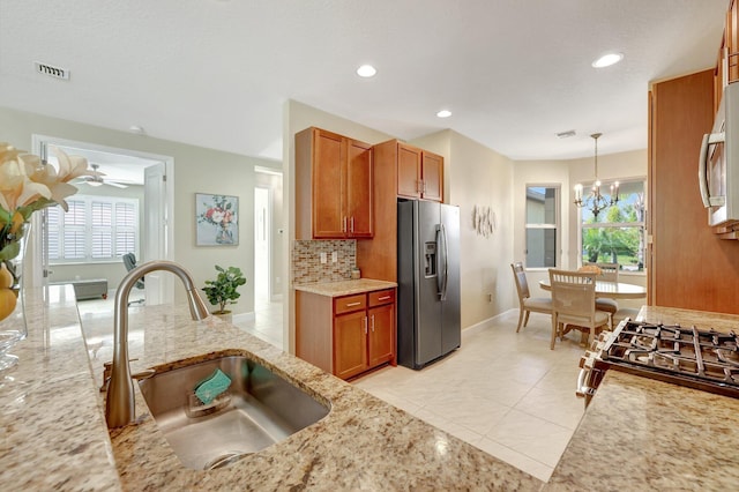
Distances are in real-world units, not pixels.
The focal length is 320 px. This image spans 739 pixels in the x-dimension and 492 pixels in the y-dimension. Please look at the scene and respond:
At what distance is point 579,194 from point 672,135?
2266 millimetres

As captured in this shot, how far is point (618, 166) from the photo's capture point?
5.16 meters

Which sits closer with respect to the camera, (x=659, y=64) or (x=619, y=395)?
(x=619, y=395)

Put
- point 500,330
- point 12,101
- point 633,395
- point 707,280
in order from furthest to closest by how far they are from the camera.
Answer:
point 500,330, point 12,101, point 707,280, point 633,395

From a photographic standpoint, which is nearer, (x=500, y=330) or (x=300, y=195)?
(x=300, y=195)

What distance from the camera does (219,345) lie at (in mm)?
1209

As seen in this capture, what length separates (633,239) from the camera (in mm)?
5109

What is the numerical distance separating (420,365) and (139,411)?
277cm

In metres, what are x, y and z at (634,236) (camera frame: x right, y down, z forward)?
(4.28, -0.16, 5.10)

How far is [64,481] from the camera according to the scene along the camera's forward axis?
39cm

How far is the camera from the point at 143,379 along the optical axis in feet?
3.02

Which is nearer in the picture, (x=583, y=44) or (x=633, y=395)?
(x=633, y=395)

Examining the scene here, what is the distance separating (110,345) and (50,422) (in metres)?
0.85

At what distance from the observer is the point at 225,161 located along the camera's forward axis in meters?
4.91

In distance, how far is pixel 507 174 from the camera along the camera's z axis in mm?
5504

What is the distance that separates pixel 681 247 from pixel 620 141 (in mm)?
3039

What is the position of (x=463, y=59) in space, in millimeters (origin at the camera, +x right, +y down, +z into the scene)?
(742, -1469, 2488)

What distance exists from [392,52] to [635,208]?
198 inches

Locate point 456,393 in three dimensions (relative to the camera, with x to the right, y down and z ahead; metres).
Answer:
(0.75, 1.27, 2.73)

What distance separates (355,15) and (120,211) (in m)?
8.57

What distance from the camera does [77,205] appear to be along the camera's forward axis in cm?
729

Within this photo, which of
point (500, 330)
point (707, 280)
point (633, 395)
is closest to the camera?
point (633, 395)

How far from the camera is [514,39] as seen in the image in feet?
7.38
